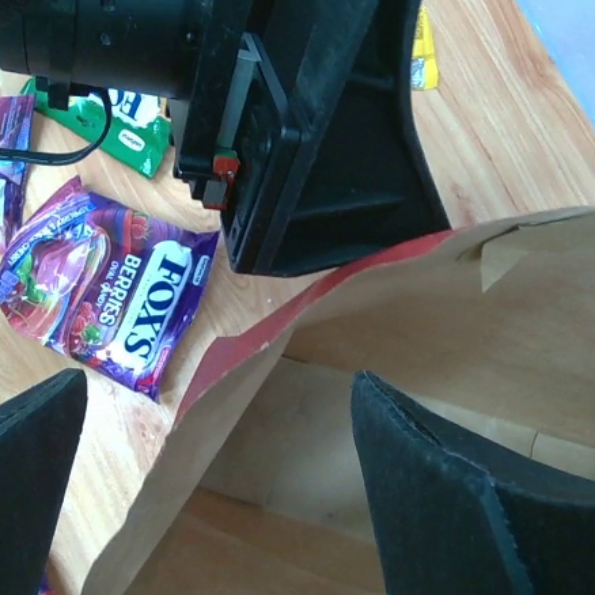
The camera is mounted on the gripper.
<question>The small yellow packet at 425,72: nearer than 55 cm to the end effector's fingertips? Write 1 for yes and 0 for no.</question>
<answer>1</answer>
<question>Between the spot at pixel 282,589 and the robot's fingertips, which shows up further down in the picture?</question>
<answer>the spot at pixel 282,589</answer>
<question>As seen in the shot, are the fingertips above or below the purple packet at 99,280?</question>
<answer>below</answer>
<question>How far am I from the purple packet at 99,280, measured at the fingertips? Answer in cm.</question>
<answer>25.3 cm</answer>
